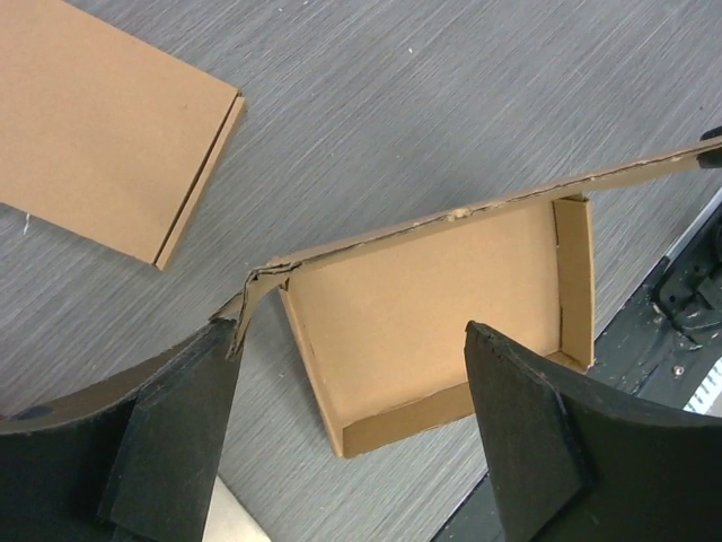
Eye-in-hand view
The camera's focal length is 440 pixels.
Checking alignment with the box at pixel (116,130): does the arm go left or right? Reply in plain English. From the hand's current position, the box at pixel (116,130) is to the left.
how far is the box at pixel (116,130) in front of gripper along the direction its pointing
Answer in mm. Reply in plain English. Depth-wise, along the approach, the box at pixel (116,130) lies in front of the fingers by 169 mm.
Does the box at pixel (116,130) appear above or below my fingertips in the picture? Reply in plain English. In the picture, the box at pixel (116,130) is above the fingertips.
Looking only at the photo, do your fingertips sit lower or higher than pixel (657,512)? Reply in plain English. The fingertips are higher in the photo.
